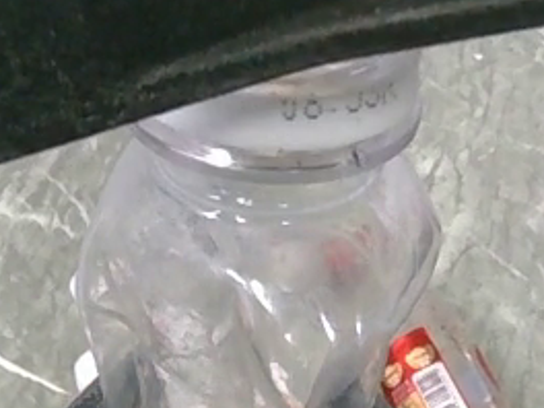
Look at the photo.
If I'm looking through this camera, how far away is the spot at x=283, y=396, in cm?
The spot at x=283, y=396 is at a depth of 9.9cm.

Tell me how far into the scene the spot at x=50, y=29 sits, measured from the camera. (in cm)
Seen from the camera, the spot at x=50, y=29 lies at a depth of 6.3cm.

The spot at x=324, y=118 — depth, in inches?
The spot at x=324, y=118 is at a depth of 3.3in.

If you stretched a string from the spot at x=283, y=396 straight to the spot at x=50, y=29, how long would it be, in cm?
The real-world distance between the spot at x=283, y=396 and the spot at x=50, y=29 is approximately 5.2cm.

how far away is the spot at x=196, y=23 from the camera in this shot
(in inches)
Relative to the camera, the spot at x=196, y=23 sits at a depth of 2.6in.

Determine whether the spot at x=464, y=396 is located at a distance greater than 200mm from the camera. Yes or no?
yes

